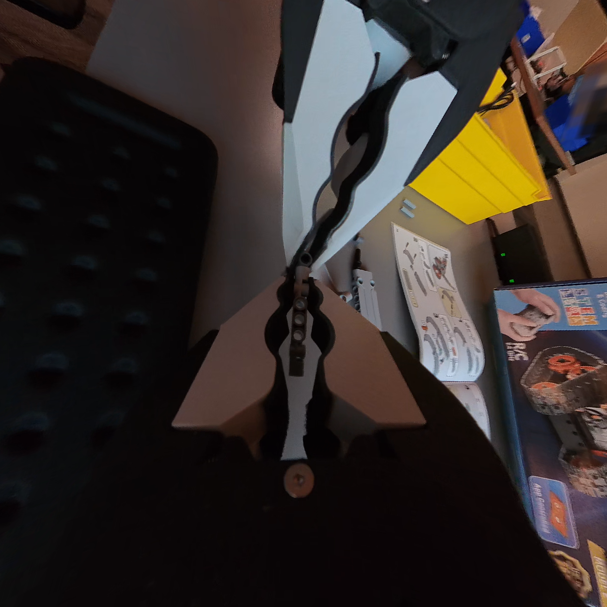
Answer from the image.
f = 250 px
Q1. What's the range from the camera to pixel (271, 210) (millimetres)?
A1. 207 millimeters

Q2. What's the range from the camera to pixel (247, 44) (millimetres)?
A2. 241 millimeters

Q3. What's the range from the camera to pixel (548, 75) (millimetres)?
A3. 1693 millimeters

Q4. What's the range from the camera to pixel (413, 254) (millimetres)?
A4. 310 millimeters

